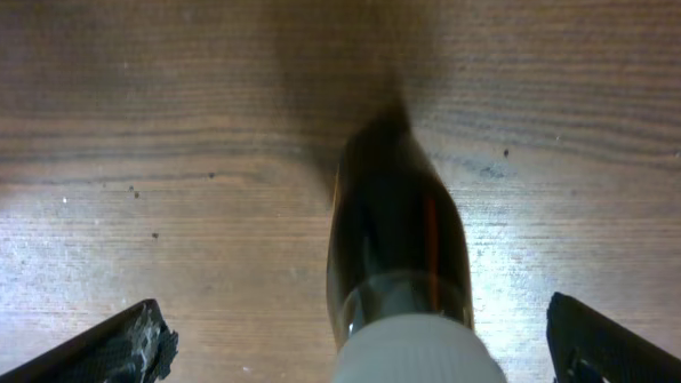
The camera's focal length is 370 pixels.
Of the pair the spot at 307,350 and the spot at 173,97, the one farther out is the spot at 307,350.
The spot at 443,217 appears at a camera distance of 8.4 cm.
The distance from the camera to the spot at 125,328 is 7.6 cm.
